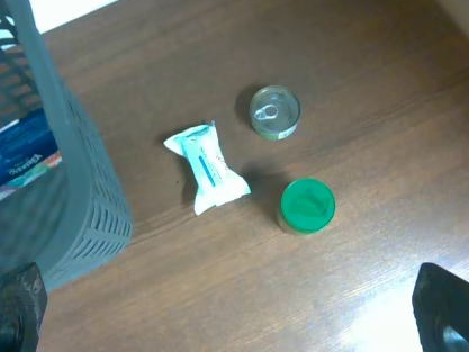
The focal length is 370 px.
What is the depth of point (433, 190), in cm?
52.3
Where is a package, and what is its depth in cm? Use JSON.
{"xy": [195, 143], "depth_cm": 52.5}
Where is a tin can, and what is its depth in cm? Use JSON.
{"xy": [274, 108], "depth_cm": 54.2}
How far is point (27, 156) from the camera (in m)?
0.479
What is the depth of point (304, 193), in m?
0.448
